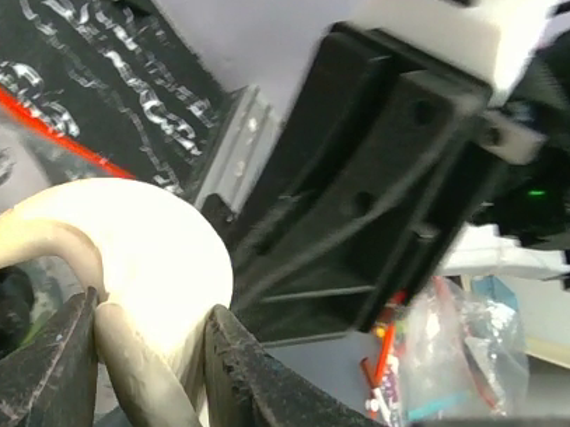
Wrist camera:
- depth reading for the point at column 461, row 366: 102.1 centimeters
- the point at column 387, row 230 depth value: 21.9 centimeters
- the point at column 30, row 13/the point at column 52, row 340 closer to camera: the point at column 52, row 340
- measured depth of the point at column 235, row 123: 73.5 centimeters
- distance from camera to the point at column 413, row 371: 92.9 centimeters
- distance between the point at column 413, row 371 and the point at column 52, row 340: 88.2 centimeters
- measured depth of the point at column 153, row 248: 14.0 centimeters
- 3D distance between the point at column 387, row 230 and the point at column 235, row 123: 53.7 centimeters
